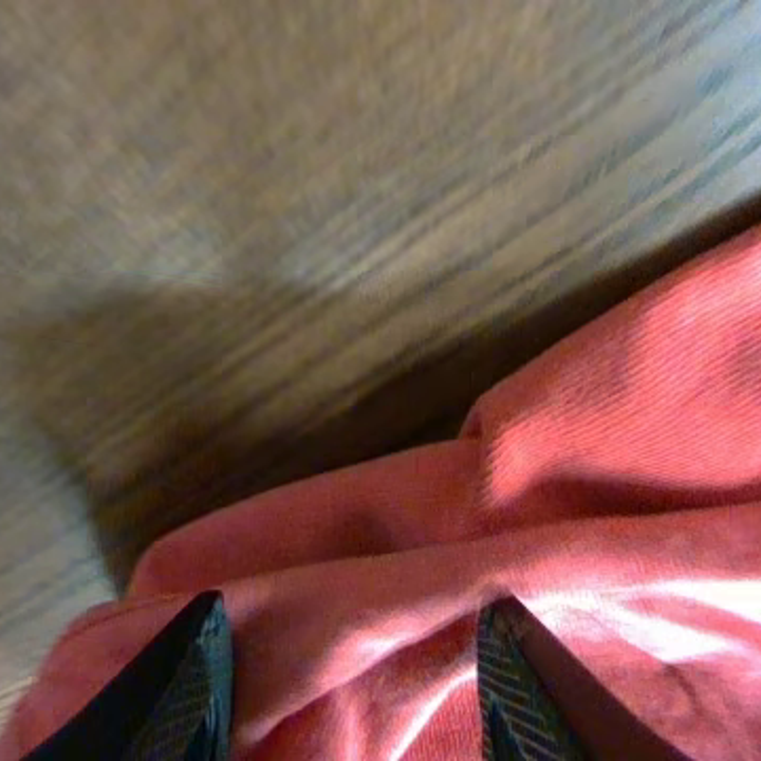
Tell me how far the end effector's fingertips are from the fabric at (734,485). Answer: 5.6 cm
